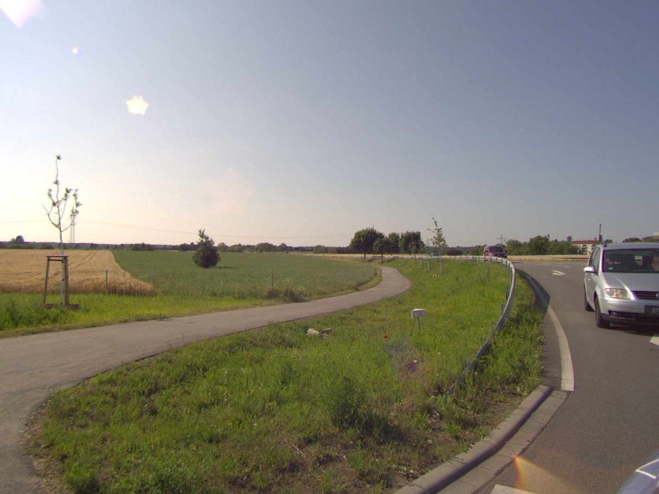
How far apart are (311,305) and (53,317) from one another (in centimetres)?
974

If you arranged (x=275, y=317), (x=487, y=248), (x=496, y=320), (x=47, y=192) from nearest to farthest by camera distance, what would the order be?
(x=496, y=320)
(x=275, y=317)
(x=47, y=192)
(x=487, y=248)

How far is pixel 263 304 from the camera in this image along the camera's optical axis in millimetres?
18724

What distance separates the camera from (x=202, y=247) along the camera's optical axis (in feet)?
255

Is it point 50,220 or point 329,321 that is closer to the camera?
point 329,321

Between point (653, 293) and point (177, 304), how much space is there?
1384 cm

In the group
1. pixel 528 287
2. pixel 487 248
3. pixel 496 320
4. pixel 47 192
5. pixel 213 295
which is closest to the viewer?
pixel 496 320

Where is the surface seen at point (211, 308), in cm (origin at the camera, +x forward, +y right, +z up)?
(1557, -409, -205)

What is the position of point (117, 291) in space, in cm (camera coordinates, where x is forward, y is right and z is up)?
(2023, -973, -194)

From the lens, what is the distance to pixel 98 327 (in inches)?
414

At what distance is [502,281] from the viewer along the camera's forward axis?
18696mm

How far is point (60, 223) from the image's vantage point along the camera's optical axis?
14.9 metres

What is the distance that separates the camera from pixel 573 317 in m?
10.8

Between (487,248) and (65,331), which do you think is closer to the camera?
(65,331)

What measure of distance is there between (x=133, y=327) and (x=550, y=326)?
9.10 meters

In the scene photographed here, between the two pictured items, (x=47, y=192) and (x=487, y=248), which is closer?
(x=47, y=192)

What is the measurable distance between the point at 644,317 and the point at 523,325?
2089 mm

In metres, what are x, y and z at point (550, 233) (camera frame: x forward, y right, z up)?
(75.69, 33.83, 2.10)

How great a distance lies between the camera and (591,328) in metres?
9.32

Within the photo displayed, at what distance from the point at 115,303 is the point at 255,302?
17.8ft

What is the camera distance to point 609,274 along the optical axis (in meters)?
9.65

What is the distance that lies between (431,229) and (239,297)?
3428 cm

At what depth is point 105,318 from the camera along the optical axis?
12116mm
